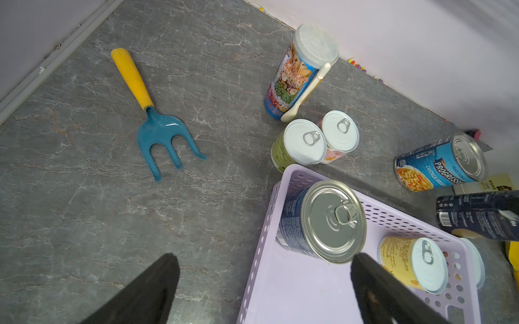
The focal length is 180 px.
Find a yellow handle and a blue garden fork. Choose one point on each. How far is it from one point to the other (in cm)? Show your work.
Yellow handle: at (121, 57), depth ≈ 28.2 cm
Blue garden fork: at (161, 127), depth ≈ 28.1 cm
Gap in the image plane ≈ 11.9 cm
Depth gap = 28.2 − 28.1 = 0.1 cm
Straight-line distance = √(gap in the image plane² + depth gap²) = √(11.9² + 0.1²) = 11.9 cm
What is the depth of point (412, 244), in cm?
29.1
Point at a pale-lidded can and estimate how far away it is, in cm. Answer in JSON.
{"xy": [321, 230], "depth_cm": 19.6}
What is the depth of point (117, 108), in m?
0.280
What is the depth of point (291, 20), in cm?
45.9
